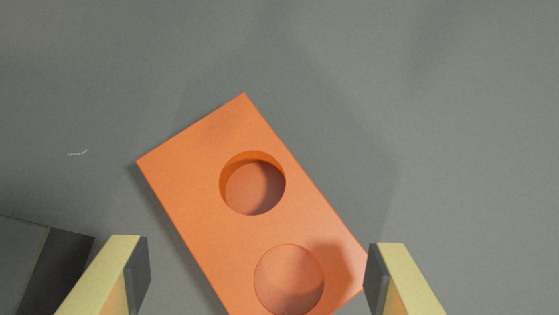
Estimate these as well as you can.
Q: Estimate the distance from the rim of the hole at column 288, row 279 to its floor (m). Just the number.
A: 0.004
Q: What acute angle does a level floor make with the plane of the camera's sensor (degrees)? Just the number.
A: 18
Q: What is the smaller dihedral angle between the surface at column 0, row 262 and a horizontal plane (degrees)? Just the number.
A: 0
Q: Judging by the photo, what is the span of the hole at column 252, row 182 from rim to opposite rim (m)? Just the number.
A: 0.027
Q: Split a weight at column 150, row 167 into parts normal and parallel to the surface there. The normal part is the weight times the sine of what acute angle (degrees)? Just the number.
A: 90
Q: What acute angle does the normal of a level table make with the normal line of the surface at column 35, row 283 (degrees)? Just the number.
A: 90
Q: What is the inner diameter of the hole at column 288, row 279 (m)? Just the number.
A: 0.026
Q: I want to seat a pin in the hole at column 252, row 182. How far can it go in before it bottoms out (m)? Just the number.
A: 0.017
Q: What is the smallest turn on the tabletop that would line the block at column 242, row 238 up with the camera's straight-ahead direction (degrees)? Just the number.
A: 33
